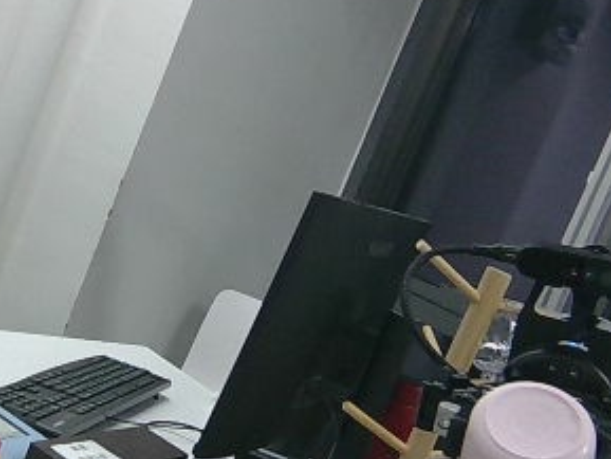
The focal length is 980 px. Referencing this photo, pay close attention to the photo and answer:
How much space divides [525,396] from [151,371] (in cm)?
131.7

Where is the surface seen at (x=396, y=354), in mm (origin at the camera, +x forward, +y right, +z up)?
(1285, 115, -160)

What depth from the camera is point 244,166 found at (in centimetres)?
282.0

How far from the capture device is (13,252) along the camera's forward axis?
261.7 centimetres

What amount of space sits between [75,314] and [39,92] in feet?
2.008

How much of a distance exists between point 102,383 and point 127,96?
1170mm

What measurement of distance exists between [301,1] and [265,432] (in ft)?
5.919

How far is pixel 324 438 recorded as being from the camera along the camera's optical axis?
4.445 feet

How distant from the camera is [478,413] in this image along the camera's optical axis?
0.504 m

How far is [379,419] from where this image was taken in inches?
50.55

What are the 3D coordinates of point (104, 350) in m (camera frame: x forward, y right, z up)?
(1.756, -0.364, -0.220)

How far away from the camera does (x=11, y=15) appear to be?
2.518 m

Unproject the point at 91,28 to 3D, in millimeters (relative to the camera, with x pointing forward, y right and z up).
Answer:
(2559, -564, 534)

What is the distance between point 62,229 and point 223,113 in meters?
0.539

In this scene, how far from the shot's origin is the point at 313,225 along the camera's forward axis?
1050mm

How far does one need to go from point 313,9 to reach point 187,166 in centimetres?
58.3

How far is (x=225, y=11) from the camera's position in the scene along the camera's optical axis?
2.534 metres

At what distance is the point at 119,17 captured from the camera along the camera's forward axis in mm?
2521
